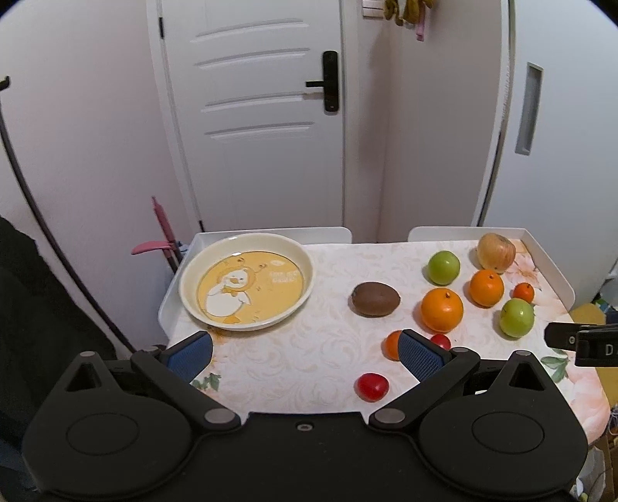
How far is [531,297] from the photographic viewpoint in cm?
35.3

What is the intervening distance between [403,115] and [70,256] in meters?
1.17

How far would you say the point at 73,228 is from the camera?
615mm

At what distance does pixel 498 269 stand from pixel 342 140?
979 mm

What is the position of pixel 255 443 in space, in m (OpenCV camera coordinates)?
(-0.011, 0.037, 0.052)

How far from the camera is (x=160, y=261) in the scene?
1.16m

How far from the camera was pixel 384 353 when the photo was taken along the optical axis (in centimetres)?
33.6

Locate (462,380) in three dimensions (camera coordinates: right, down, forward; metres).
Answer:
(0.049, 0.035, 0.075)

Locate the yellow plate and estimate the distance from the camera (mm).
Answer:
[304, 266], 437 mm

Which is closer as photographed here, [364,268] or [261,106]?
[364,268]

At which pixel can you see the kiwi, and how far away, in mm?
(375, 299), 364 mm

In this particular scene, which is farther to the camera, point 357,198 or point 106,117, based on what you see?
point 357,198

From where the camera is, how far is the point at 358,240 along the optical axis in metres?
1.56

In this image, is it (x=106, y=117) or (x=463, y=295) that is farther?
(x=106, y=117)

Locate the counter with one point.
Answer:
(309, 358)

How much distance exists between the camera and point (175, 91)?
101.0 centimetres

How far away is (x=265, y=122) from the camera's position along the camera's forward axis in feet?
3.73

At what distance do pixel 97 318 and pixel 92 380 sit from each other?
0.86 meters

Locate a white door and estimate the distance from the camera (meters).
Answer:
(263,116), 1.118 meters

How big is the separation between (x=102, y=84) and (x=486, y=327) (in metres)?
1.19

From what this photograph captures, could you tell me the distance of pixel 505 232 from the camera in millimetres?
471
